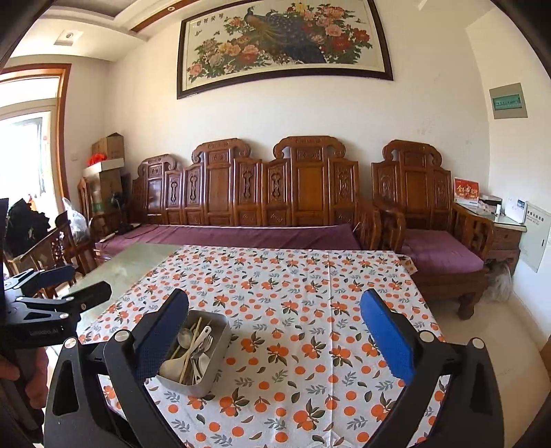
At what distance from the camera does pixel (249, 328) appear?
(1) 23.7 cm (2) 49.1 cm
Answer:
(2) 49.1 cm
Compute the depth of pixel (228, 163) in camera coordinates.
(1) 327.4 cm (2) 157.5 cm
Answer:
(2) 157.5 cm
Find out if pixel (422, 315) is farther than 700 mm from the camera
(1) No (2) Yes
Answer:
(1) No
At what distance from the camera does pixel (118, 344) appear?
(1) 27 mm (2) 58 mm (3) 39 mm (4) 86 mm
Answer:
(2) 58 mm
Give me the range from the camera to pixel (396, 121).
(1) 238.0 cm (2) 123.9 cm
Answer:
(2) 123.9 cm
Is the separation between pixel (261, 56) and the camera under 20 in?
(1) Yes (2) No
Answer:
(2) No
